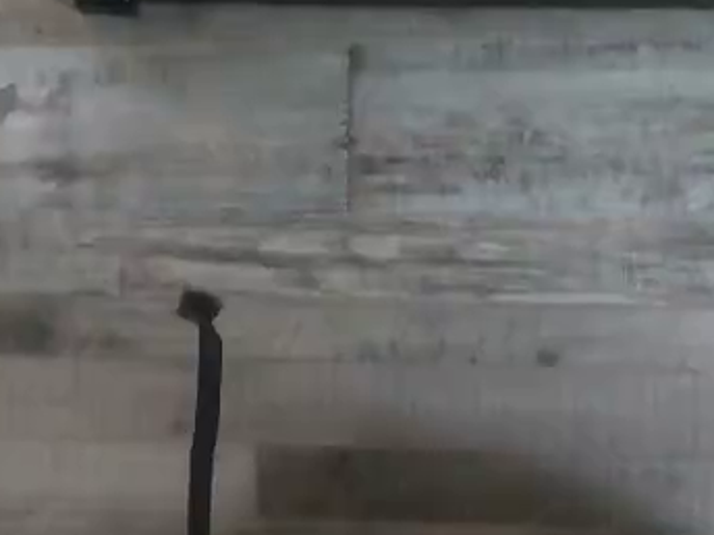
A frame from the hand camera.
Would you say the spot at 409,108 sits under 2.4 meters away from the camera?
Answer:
yes
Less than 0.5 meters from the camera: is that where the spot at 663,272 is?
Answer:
no
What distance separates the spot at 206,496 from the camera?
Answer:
0.966 meters
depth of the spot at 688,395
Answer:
0.945 meters
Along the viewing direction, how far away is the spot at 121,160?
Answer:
0.990 meters
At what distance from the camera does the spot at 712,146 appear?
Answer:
0.957 meters
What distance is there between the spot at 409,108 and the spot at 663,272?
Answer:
0.229 meters
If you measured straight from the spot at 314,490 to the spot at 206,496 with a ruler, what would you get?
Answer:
0.085 meters
